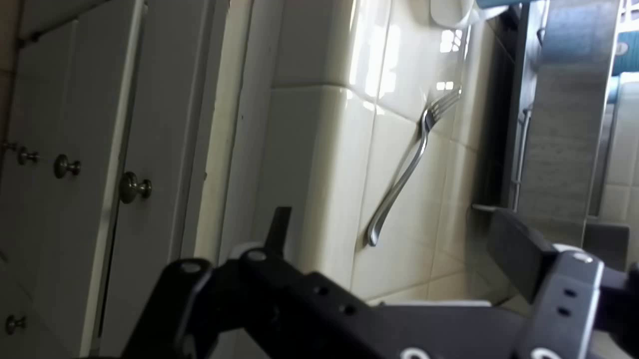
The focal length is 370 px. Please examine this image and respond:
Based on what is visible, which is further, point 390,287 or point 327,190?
point 390,287

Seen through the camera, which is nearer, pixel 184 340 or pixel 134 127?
pixel 184 340

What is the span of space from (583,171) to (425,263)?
19.0 centimetres

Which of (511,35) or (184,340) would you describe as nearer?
(184,340)

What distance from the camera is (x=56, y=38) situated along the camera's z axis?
542 millimetres

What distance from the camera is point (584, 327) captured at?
0.08 m

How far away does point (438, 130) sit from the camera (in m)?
0.36

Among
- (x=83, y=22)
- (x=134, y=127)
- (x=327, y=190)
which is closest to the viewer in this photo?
(x=327, y=190)

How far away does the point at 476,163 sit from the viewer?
46.4cm

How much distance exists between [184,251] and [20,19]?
708 millimetres

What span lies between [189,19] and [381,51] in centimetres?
17.2

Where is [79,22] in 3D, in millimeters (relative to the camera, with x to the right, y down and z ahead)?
(-322, -211, 486)

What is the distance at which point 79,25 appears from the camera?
0.48 m

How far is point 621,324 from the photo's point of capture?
11.3cm

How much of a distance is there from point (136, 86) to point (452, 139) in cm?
33.6

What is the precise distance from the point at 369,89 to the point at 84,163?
0.36 meters

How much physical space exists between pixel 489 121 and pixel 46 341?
2.048ft

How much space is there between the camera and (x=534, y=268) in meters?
0.13

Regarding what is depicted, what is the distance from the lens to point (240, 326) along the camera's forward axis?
0.386ft

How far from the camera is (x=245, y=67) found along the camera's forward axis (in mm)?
292

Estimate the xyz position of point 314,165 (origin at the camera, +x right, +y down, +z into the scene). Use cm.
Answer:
(-0.5, -1.0, 23.6)

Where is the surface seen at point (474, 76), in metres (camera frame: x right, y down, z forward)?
(0.175, -0.121, 0.422)

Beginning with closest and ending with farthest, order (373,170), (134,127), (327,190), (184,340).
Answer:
(184,340)
(327,190)
(373,170)
(134,127)
